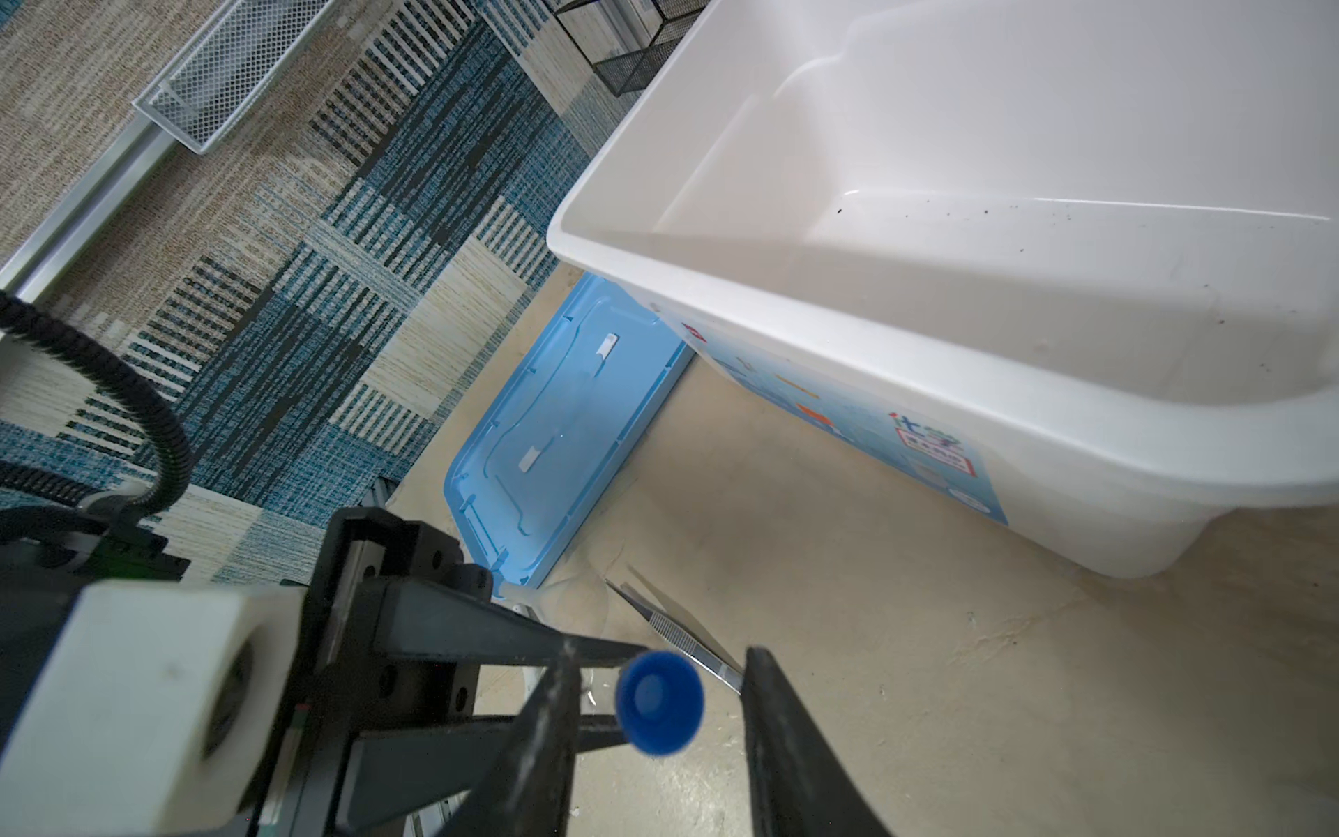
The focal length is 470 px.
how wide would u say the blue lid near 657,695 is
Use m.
0.017 m
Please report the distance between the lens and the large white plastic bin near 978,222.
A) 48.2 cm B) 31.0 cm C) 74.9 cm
B)
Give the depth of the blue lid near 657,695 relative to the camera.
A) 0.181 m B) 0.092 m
B)
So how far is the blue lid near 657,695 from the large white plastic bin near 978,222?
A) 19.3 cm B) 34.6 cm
B)
